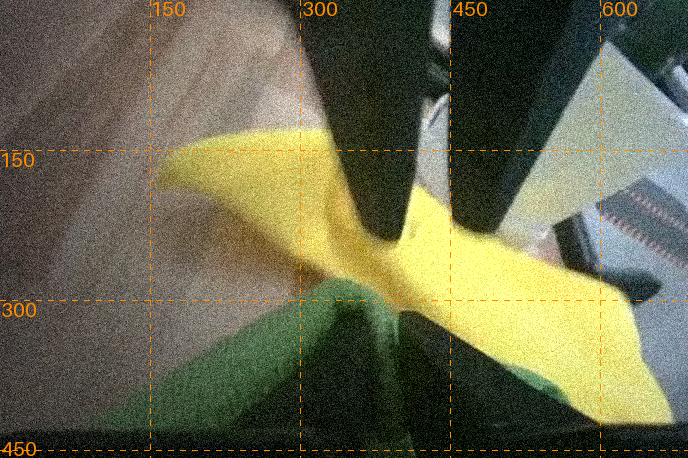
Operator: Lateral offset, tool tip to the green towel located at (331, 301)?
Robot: left 1.1 cm
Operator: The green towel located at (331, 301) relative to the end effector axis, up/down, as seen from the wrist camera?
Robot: up 1.0 cm
